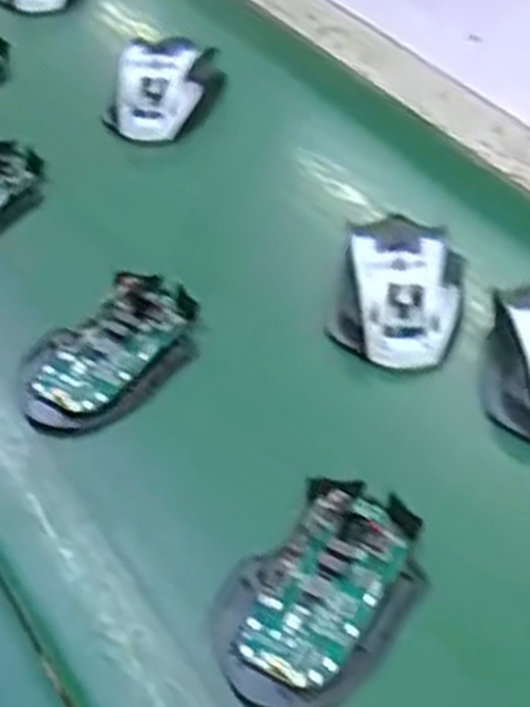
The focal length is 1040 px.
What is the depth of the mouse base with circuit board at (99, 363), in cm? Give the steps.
Edges: (29, 423), (186, 289)
Real span ≈ 11.5 cm
Span in the image = sqrt((186 - 29)^2 + (423 - 289)^2) = 206 px
Distance = focal length * real span / span in the image = 1040 * 11.5 / 206 = 58.1 cm
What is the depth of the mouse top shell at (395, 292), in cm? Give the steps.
Edges: (395, 213), (395, 372)
Real span ≈ 9.0 cm
Span in the image = 372 - 213 = 159 px
Distance = focal length * real span / span in the image = 1040 * 9.0 / 159 = 58.9 cm
